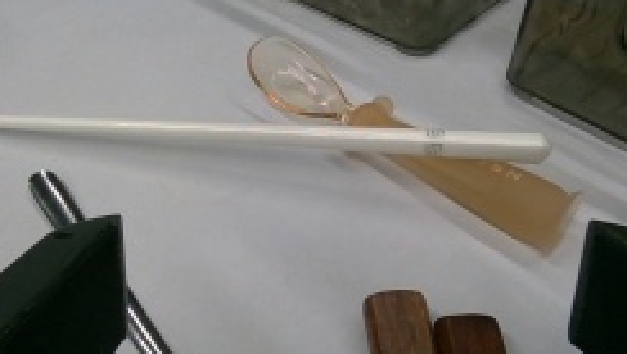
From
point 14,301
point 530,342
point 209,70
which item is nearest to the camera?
point 14,301

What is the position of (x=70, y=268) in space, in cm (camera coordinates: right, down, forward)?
(-3.3, 1.2, 7.4)

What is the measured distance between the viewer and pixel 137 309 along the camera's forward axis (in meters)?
0.16

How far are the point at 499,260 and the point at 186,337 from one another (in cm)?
9.2

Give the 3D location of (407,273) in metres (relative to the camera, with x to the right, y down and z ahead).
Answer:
(0.027, 0.028, 0.161)

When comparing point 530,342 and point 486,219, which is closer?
point 530,342

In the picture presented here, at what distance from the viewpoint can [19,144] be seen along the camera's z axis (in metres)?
0.21

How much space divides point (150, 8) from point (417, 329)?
0.21m

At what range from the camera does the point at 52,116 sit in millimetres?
222

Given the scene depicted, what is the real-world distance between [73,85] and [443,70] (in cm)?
15.4

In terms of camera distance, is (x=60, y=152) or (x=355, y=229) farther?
(x=60, y=152)

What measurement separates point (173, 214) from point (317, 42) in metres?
0.11

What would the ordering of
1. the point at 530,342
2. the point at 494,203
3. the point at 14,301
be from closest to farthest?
the point at 14,301 → the point at 530,342 → the point at 494,203

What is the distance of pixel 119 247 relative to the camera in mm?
91

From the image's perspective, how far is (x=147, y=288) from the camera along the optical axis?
16.2cm

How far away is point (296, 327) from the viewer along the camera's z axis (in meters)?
0.15

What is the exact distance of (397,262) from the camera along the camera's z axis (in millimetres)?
164

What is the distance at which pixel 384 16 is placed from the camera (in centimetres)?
23.4

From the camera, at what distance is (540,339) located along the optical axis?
0.476ft

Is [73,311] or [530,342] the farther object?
[530,342]

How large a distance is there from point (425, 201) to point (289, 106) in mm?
68

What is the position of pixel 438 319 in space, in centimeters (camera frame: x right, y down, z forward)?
(3.1, 3.6, 14.1)

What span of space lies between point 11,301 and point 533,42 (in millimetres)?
183
